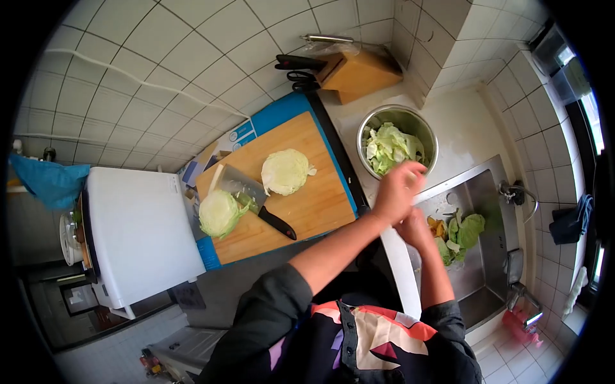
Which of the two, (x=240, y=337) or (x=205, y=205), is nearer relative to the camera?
(x=240, y=337)

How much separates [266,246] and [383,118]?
1.579ft

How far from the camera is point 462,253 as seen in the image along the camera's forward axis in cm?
56.7

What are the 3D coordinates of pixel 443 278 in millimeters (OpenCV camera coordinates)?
(269, 160, 301)

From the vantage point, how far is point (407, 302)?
0.47 metres

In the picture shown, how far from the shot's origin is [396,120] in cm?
47.6

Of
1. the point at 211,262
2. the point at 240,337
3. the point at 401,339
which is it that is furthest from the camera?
the point at 211,262

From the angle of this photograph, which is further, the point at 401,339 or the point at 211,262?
the point at 211,262

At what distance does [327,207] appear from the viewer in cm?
48.0

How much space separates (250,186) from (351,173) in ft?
0.91

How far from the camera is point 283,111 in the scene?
0.53m

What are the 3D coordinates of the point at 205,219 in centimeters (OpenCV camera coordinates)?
(-29.1, 5.8, 50.2)

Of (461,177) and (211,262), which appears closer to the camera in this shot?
(461,177)

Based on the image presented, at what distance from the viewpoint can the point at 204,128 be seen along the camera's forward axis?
1.701 ft

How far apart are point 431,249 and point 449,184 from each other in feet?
0.77

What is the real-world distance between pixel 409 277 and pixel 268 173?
1.563 ft

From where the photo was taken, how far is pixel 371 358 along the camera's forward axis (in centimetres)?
19.9

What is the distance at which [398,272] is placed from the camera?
48.2 cm

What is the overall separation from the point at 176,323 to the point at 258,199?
7.488ft

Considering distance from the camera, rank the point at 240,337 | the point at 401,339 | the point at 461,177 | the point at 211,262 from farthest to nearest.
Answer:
the point at 211,262 > the point at 461,177 > the point at 401,339 > the point at 240,337

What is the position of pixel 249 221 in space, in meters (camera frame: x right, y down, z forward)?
(-0.166, 0.065, 0.545)

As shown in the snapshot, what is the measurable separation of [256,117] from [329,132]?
0.755 feet

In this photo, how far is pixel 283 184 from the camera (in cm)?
45.8
